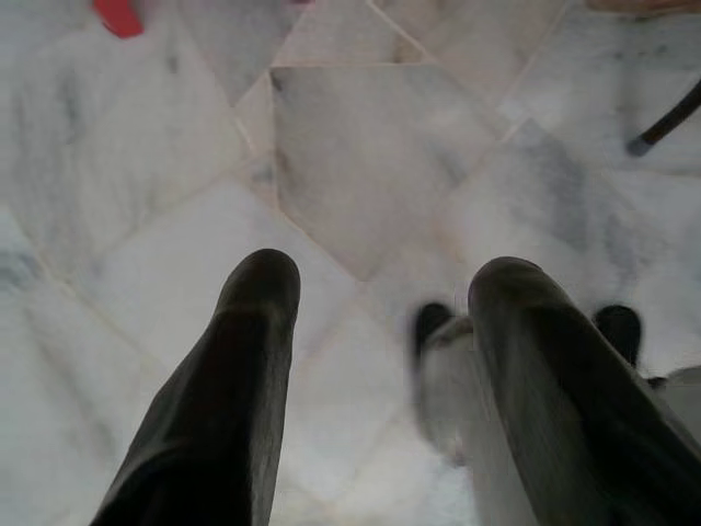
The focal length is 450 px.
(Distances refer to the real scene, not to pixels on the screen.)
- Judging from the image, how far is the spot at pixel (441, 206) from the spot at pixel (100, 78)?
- approx 552 millimeters
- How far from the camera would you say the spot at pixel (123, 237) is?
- Roughly 669 millimeters.
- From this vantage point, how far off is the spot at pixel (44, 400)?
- Depth: 670 millimeters.
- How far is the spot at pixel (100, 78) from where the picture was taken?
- About 677 millimeters.
